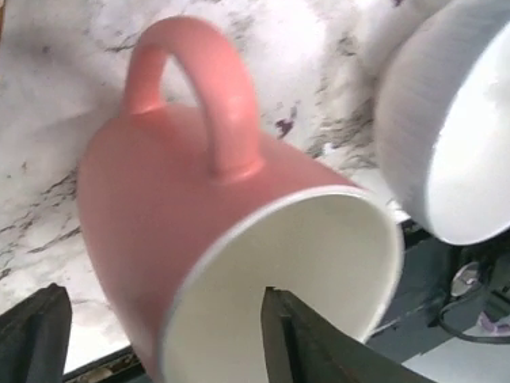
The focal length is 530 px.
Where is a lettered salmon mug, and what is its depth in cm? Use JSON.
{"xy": [204, 212], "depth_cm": 13.0}
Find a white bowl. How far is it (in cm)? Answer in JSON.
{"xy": [493, 97], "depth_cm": 27.5}
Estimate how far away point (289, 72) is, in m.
0.24
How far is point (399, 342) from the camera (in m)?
0.41
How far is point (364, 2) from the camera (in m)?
0.24
